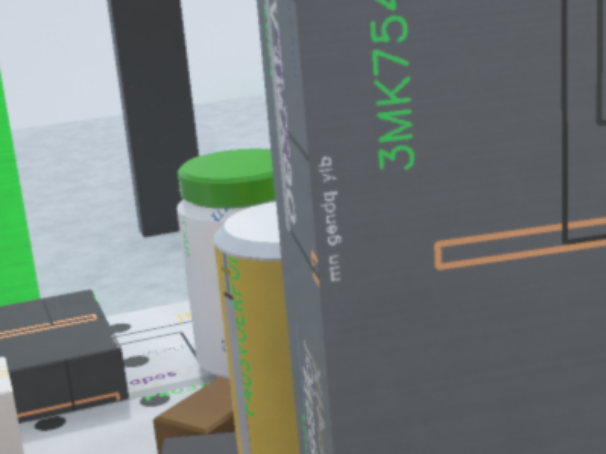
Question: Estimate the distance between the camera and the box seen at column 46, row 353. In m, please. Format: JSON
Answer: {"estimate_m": 0.568}

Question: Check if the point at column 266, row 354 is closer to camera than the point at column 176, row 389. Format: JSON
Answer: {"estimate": true}

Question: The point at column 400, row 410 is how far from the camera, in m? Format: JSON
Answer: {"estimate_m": 0.254}

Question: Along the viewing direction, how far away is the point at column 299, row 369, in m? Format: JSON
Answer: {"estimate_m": 0.290}

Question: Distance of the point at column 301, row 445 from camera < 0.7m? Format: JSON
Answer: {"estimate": true}

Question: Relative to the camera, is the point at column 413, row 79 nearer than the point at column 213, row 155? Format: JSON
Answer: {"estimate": true}

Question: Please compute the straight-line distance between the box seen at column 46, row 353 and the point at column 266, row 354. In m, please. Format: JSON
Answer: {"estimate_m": 0.220}

